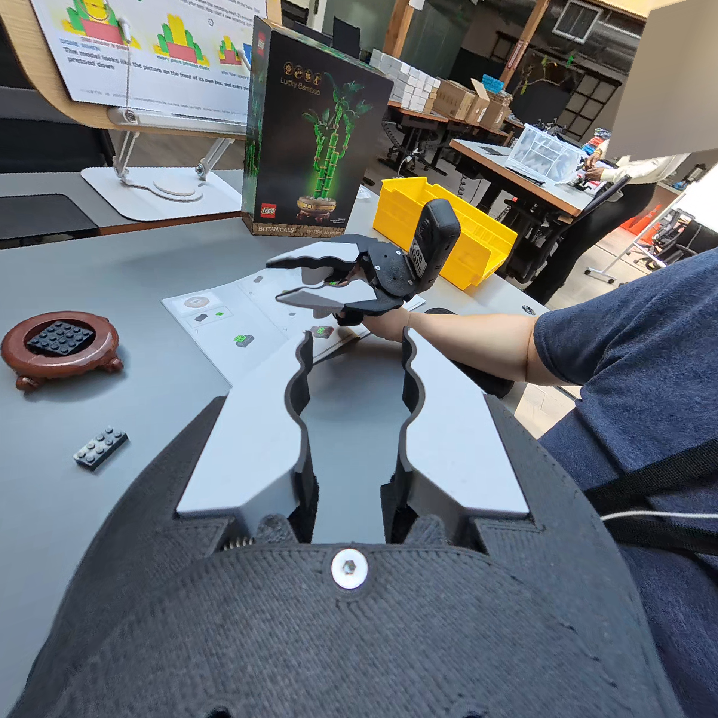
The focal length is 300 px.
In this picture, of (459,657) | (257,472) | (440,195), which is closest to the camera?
(459,657)

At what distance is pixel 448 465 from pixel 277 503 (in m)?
0.041

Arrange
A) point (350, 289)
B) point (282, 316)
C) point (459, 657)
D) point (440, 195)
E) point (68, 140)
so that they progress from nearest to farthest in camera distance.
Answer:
point (459, 657), point (350, 289), point (282, 316), point (440, 195), point (68, 140)

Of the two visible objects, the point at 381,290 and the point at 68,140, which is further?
the point at 68,140

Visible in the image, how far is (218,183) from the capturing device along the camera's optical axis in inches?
23.90

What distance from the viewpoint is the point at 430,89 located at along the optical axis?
2.940 metres

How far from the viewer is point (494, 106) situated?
490.6 cm

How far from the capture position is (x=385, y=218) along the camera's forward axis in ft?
2.247

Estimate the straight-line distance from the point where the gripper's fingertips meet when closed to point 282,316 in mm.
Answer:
287

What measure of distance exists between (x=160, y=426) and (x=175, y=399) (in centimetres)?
3.0

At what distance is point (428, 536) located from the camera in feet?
0.189

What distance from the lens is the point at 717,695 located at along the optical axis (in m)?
0.172

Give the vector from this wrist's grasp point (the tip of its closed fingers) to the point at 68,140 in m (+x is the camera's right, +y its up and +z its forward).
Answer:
(-0.952, 0.703, 0.834)

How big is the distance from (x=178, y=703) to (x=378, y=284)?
31.8 cm

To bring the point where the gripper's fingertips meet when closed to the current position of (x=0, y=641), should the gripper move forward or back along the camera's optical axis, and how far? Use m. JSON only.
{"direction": "forward", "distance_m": 0.020}

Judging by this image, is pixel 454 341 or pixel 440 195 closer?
pixel 454 341

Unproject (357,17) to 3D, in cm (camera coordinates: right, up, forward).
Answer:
(-2.5, 511.9, 451.4)

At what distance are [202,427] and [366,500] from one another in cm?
24.8

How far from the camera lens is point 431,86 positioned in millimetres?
2931

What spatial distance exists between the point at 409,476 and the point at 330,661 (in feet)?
0.119

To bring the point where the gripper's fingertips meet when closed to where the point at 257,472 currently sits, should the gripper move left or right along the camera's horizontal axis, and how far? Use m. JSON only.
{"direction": "left", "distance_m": 0.023}

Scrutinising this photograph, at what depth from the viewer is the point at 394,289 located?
330 mm

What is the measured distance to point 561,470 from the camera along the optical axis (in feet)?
0.232

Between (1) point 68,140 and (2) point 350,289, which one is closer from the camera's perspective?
(2) point 350,289

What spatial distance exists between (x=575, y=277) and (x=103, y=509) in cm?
441.1

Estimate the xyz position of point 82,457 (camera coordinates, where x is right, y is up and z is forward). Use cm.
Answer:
(-21.5, -7.7, 23.4)

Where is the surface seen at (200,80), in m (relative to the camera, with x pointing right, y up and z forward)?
(-0.215, 0.377, 0.408)
